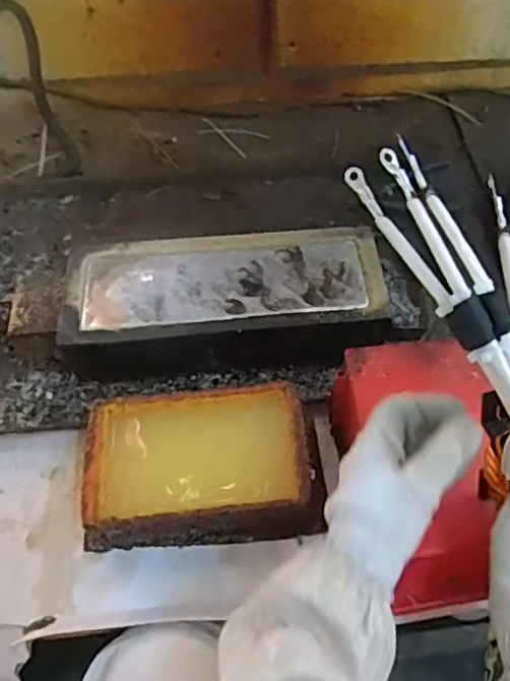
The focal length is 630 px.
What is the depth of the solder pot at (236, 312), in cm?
71.1
